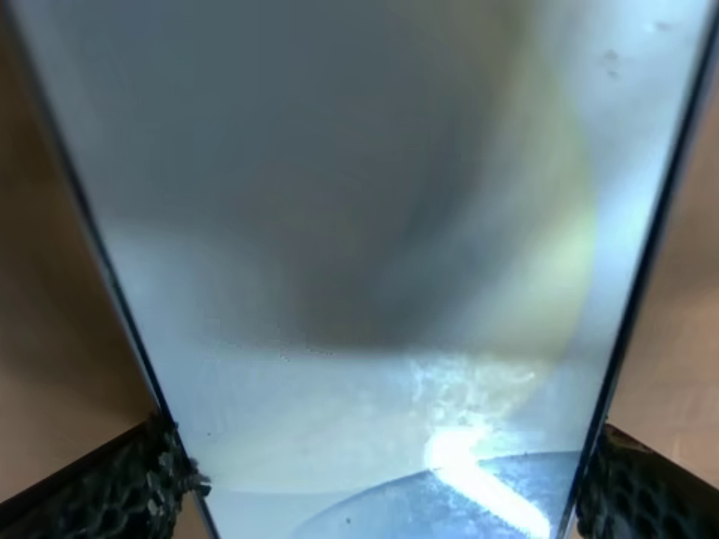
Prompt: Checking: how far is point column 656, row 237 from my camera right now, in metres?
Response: Roughly 0.075 m.

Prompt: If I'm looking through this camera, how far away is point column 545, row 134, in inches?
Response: Roughly 2.6 in.

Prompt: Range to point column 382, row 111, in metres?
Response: Roughly 0.066 m.

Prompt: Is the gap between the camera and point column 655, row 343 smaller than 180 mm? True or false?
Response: True.

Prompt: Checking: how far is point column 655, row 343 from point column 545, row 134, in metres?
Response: Roughly 0.049 m.

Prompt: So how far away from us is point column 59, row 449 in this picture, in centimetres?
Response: Roughly 10.4 cm.

